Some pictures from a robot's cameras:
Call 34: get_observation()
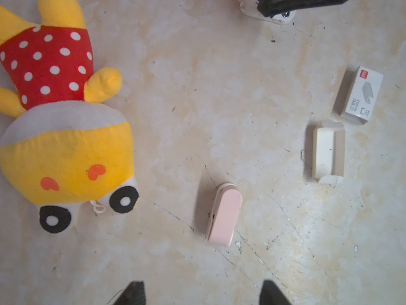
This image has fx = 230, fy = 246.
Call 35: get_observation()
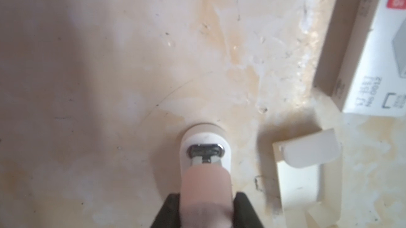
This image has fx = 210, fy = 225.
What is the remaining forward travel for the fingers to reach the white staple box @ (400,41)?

Looking down the gripper's axis, the fingertips are behind the white staple box @ (400,41) by 0.7 inches.

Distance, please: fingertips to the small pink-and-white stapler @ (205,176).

The separation between the fingertips and the small pink-and-white stapler @ (205,176) measures 0.6 inches.

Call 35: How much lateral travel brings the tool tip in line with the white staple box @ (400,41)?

The left-right offset of the white staple box @ (400,41) with respect to the end effector is 3.0 inches right.

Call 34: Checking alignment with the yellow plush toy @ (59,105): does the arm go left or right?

Relative to my fingers, the yellow plush toy @ (59,105) is on my left.

